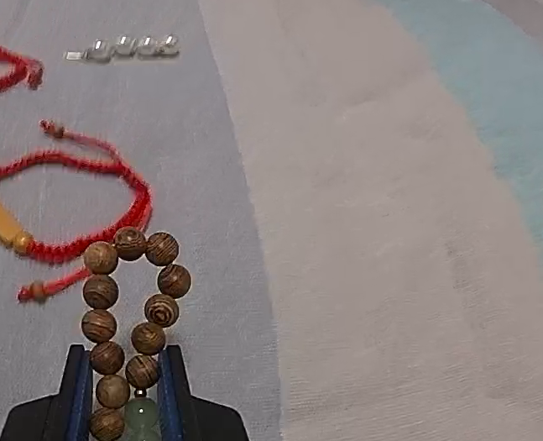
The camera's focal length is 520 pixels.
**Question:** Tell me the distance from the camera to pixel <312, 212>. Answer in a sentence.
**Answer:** That's 0.214 m.

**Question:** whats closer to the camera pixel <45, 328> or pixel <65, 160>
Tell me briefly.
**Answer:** Should be pixel <45, 328>.

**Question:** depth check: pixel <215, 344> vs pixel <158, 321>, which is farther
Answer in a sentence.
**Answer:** The farther one is pixel <215, 344>.

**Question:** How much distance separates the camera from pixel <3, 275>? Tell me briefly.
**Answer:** 0.162 m or so.

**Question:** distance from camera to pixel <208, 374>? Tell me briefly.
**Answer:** Close to 0.160 m.

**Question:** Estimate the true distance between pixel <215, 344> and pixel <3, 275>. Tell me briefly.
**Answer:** Best guess: 0.078 m.

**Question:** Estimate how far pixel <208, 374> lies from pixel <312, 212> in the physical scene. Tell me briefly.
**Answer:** About 0.084 m apart.

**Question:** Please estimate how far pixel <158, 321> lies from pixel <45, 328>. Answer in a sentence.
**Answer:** The distance is about 0.060 m.

